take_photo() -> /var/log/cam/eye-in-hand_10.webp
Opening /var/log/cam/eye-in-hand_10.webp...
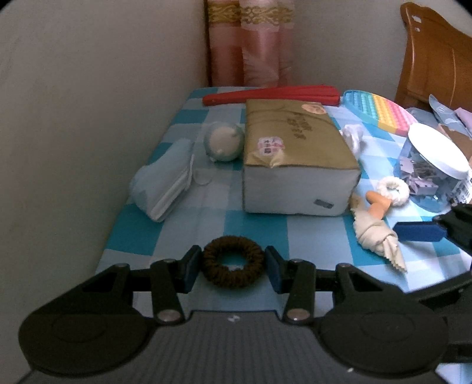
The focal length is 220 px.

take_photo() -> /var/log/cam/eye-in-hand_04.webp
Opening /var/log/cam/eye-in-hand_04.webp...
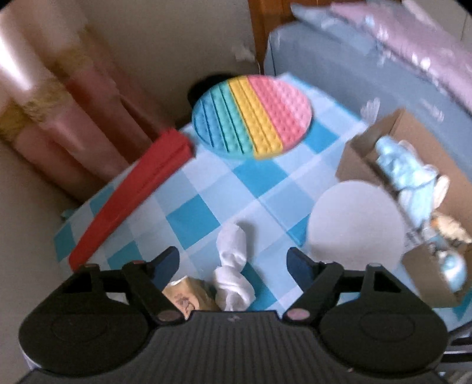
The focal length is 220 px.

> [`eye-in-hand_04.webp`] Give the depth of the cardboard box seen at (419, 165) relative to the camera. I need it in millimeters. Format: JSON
{"value_mm": 185}
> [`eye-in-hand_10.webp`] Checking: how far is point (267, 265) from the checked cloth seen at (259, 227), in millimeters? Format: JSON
{"value_mm": 58}
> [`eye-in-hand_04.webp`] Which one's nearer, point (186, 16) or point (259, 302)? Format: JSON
{"value": "point (259, 302)"}
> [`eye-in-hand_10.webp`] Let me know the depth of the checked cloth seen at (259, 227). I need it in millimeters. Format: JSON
{"value_mm": 189}
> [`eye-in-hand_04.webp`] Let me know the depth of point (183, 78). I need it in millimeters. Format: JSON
{"value_mm": 926}
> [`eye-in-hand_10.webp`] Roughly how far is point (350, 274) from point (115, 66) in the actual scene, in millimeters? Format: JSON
{"value_mm": 245}
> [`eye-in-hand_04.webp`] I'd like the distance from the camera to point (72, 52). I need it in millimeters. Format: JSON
{"value_mm": 253}
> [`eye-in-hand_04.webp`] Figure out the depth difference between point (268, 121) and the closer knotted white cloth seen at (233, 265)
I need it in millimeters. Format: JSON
{"value_mm": 101}
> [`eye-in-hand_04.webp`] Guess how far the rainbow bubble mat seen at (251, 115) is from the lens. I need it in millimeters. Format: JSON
{"value_mm": 332}
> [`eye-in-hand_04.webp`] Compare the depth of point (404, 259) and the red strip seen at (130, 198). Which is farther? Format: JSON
{"value": "red strip seen at (130, 198)"}
